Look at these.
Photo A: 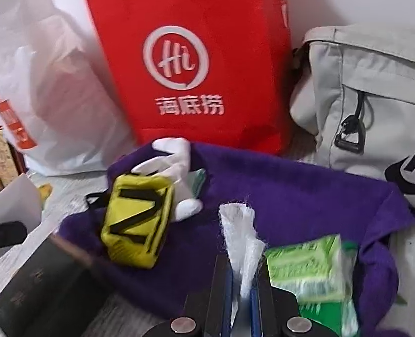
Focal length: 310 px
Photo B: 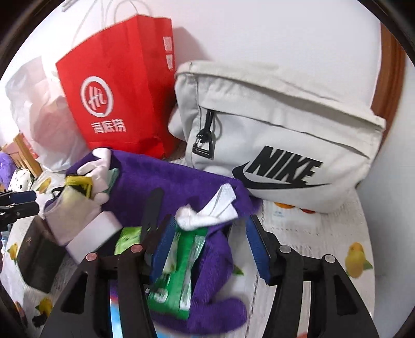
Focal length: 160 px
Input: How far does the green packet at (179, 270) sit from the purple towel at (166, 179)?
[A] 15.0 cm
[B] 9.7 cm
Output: A
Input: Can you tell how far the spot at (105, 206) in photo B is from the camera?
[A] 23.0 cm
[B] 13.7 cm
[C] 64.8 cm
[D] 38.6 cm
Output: A
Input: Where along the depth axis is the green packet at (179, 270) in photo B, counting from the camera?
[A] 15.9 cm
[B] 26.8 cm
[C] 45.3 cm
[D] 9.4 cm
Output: A
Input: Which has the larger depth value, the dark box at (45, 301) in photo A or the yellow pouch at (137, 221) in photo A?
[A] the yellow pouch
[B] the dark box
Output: A
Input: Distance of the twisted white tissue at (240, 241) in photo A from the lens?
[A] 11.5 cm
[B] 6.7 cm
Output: A
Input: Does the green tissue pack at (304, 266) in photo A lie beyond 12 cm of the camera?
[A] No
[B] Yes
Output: B
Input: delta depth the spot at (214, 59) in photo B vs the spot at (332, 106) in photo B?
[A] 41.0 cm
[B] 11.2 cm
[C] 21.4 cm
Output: B
